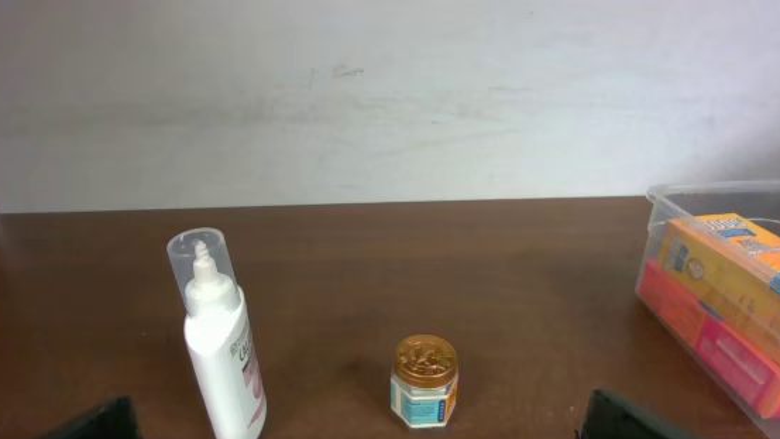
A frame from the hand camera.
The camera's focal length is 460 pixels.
Estimate the left/right move needed to align the gripper with the container at (735, 308). Answer in metres. Just the number. Count left as positive.
-0.251
Tell me the along-axis distance from the gripper's tips to the container at (735, 308). Answer in metres. Just the number.
0.189
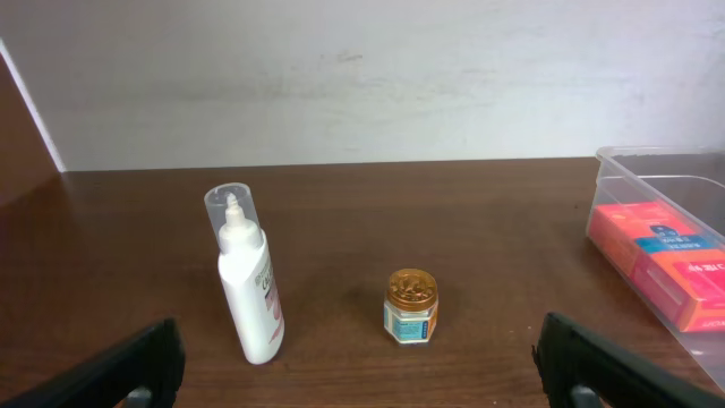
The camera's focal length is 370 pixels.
Estimate the left/right move needed to align the gripper with the orange box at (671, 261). Answer in metres. Just the number. Use signs: + is left.
-0.252
Tell me the along-axis distance from the gripper's tips to the orange box. Answer in metres. Just the number.
0.178
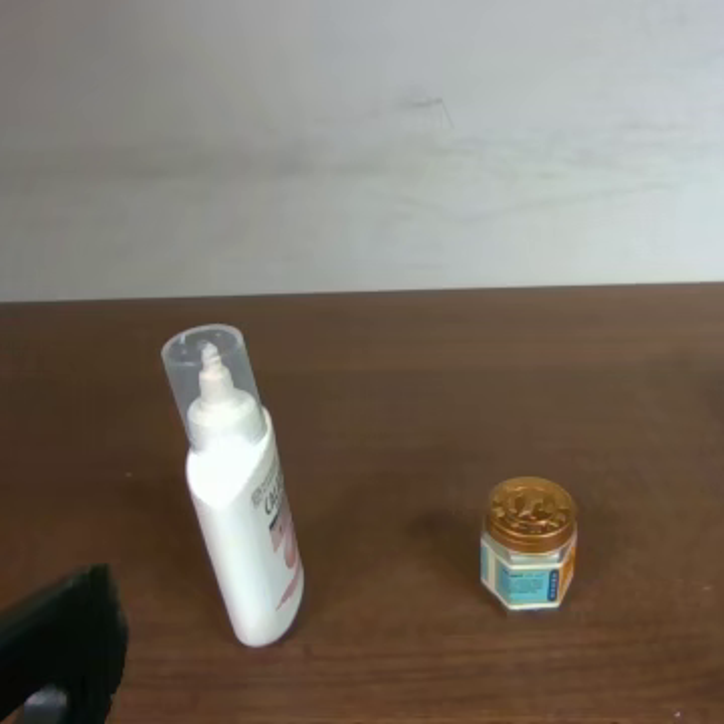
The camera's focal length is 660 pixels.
Estimate the left/right move needed to align the gripper with the bottle at (234, 469). Answer in metres. Just the number. Positive means left.
+0.077
Tell me the along-axis distance from the gripper's tips to the jar. Answer in metres. Just the number.
0.151
